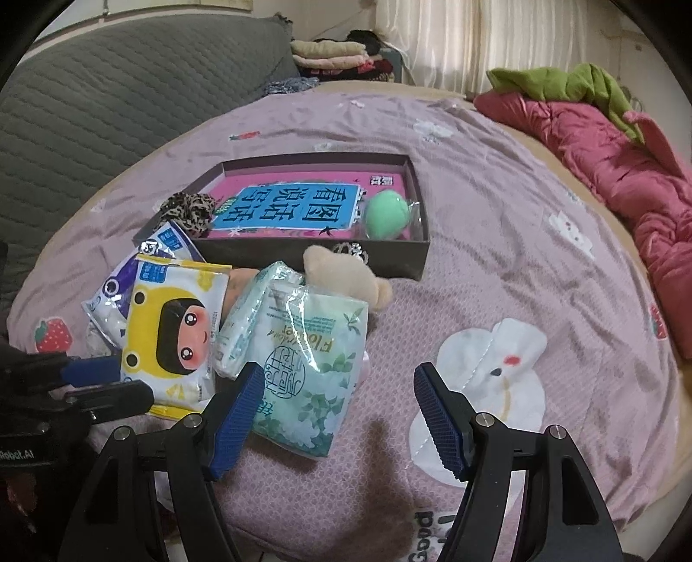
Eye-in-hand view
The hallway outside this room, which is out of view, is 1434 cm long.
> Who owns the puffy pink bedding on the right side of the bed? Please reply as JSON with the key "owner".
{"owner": "can't tell from the photo"}
> Tell me which of the point at 478,485 and the point at 558,352 is more distant from the lens. Answer in a sentence.
I think the point at 558,352.
> More than 200 mm between the camera and the beige plush toy at 342,277? True or false?
False.
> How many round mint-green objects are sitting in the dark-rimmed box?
Just one
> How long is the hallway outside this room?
The hallway outside this room is 1434 cm long.
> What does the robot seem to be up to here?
Probably picking up or sorting items on a bed
